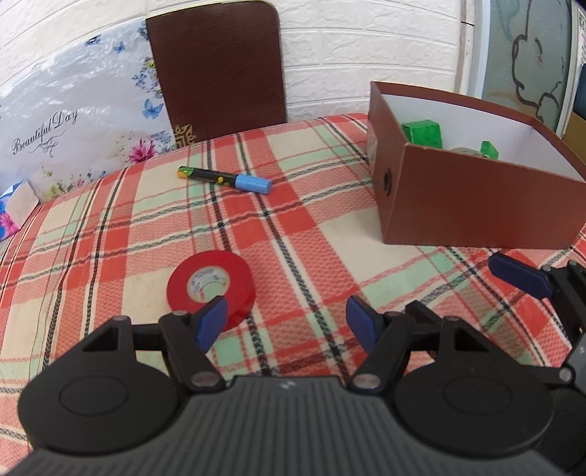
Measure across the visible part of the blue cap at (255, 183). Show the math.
Actual span ≈ 4.5 cm
Edge pixels: (235, 180), (271, 187)
Apparent span = sqrt((271 - 235)^2 + (187 - 180)^2) = 37 px
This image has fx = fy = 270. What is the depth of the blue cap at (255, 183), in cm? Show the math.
Depth = focal length * actual span / apparent span = 270 * 4.5 / 37 = 32.8 cm
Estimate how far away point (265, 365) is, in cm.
17.5
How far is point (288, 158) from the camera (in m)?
0.361
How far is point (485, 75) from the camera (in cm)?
51.3
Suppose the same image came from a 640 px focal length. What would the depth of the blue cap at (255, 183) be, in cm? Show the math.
Depth = focal length * actual span / apparent span = 640 * 4.5 / 37 = 77.8 cm
